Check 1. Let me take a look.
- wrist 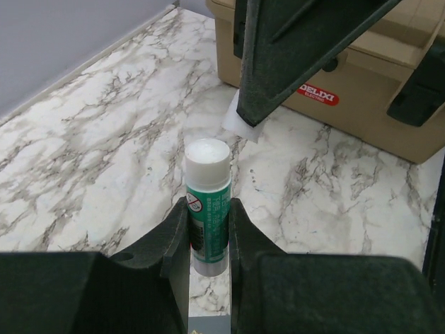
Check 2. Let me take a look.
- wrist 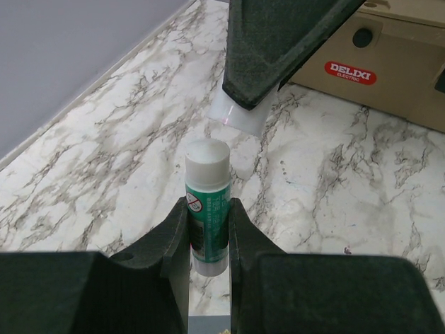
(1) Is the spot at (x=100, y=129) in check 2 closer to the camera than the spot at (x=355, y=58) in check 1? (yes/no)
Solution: no
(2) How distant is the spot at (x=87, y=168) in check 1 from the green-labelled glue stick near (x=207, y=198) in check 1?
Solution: 15.9 in
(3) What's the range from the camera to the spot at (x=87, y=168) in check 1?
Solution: 17.9 in
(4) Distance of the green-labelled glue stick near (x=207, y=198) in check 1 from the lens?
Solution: 4.4 in
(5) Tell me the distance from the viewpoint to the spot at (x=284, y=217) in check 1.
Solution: 16.2 in
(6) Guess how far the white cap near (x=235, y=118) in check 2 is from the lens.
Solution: 3.6 in
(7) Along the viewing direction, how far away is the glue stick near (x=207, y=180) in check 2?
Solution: 4.2 in
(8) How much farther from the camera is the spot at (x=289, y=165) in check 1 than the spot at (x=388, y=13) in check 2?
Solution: 6.0 in
